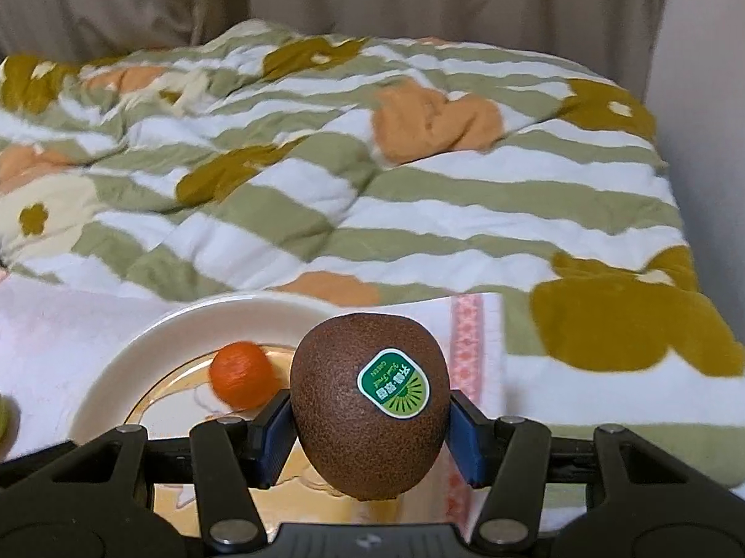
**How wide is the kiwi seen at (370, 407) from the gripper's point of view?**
about 4.4 centimeters

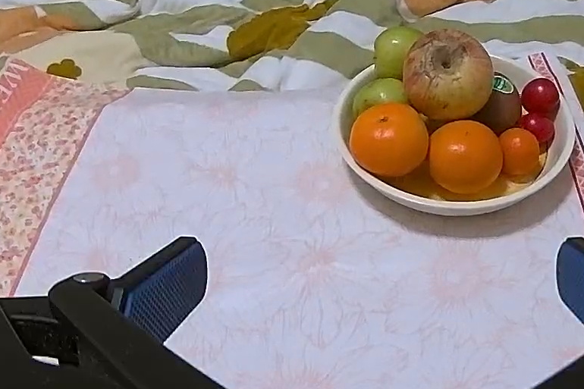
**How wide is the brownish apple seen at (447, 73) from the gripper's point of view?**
about 7.0 centimeters

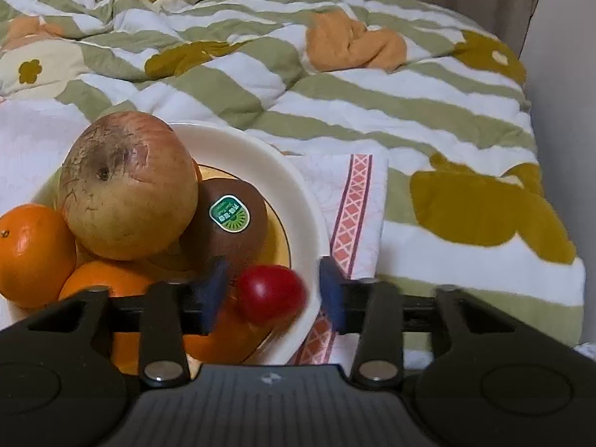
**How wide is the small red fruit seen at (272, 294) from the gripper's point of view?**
about 3.1 centimeters

